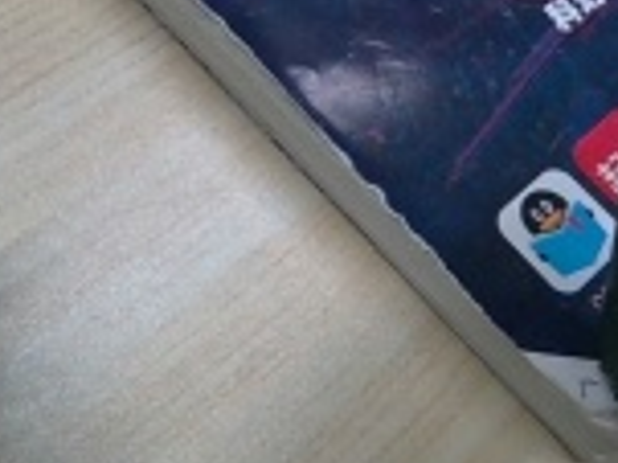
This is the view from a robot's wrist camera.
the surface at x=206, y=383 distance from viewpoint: 0.11 metres
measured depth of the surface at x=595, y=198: 0.12 metres
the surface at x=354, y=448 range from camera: 0.11 metres
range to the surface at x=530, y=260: 0.11 metres
